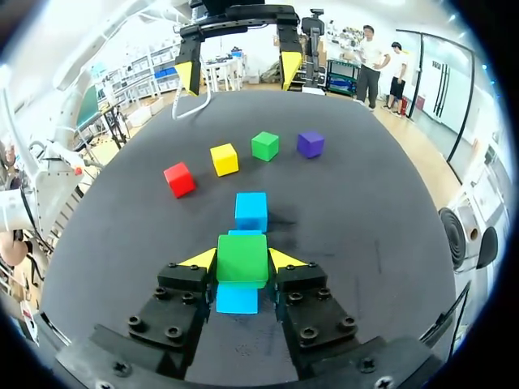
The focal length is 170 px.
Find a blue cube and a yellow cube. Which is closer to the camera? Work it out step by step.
Blue cube: pixel (251, 211), depth ≈ 16.0 cm
Yellow cube: pixel (224, 156), depth ≈ 22.3 cm
Depths: 16.0 < 22.3
Closer to the camera: blue cube
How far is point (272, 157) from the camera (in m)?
0.257
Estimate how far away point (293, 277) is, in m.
0.067
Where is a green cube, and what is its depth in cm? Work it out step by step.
Location: (265, 143)
Edge pixels: (251, 147), (278, 147)
Apparent size = 278 - 251 = 27 px
Actual size ≈ 4.0 cm
Distance from the camera = focal length × actual size / apparent size = 170 × 4.0 / 27 = 25.2 cm
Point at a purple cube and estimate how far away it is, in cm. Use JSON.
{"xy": [310, 142], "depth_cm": 23.5}
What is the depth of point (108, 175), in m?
0.266
